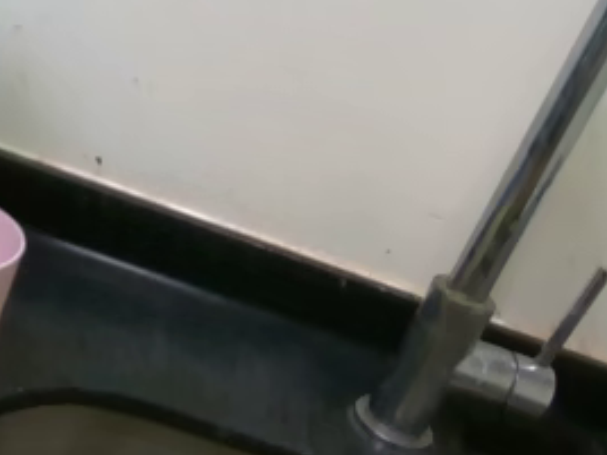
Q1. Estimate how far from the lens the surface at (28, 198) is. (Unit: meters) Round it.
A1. 0.49 m.

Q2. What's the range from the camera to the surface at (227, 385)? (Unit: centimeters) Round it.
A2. 42 cm.

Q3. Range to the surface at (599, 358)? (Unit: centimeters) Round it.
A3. 54 cm.

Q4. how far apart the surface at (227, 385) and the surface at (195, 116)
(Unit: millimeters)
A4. 178 mm.

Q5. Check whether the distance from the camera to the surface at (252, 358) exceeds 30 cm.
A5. Yes.

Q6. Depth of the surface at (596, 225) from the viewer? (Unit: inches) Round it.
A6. 20 in.

